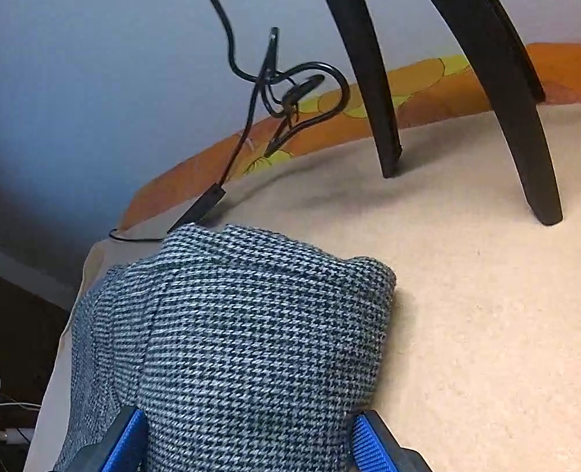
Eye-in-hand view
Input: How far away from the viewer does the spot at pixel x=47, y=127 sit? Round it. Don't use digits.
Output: Fifteen inches
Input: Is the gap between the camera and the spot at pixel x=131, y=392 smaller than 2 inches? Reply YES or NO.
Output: NO
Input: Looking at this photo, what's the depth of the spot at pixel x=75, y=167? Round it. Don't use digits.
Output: Nineteen inches
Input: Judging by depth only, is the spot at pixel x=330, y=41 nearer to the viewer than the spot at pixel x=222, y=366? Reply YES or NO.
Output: NO
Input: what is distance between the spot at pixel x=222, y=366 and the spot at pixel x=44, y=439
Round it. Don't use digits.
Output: Thirteen inches
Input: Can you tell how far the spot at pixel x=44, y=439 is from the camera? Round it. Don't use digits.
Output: Eleven inches
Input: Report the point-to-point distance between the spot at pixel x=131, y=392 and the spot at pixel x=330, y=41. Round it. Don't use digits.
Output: Ten inches
